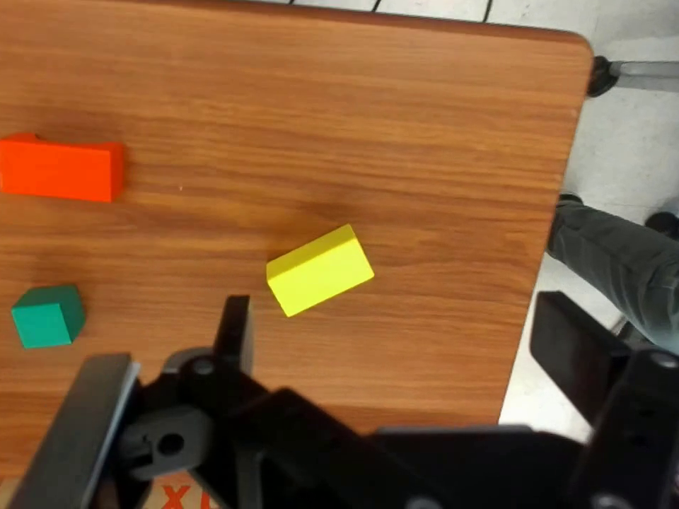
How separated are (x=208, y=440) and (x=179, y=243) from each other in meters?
0.23

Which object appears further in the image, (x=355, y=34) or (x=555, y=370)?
(x=355, y=34)

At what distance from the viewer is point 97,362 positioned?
10.7cm

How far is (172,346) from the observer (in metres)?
0.35

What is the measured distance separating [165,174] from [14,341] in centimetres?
16.0

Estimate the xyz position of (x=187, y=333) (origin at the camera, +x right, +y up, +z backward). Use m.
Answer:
(-0.104, -0.054, -0.348)

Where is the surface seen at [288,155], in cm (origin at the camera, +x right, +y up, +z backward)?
(-3.1, 5.9, -31.1)

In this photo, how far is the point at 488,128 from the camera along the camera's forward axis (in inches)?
12.60

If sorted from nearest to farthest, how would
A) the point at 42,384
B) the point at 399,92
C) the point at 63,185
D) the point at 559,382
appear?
the point at 559,382
the point at 63,185
the point at 399,92
the point at 42,384

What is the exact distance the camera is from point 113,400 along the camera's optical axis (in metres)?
0.10

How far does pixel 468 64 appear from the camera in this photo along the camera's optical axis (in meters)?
0.30

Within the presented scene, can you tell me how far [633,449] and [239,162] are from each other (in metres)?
0.26

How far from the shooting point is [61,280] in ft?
1.07

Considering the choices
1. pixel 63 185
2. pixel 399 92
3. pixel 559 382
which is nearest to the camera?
pixel 559 382

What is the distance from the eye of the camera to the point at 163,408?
0.11m

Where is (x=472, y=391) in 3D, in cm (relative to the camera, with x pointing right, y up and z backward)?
(9.7, -10.1, -38.7)

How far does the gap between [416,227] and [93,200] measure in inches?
7.66

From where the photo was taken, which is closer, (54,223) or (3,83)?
(3,83)

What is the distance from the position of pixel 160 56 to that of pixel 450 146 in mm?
176

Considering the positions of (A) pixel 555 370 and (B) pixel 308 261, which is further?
(B) pixel 308 261

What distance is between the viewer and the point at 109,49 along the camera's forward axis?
0.28 metres

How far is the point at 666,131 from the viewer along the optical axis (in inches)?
44.72
